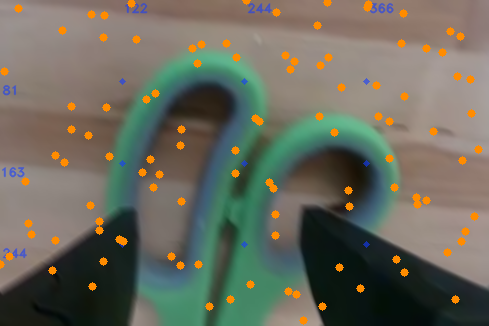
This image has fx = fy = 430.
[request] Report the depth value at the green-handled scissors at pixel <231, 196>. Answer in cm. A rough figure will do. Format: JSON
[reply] {"value_cm": 12}
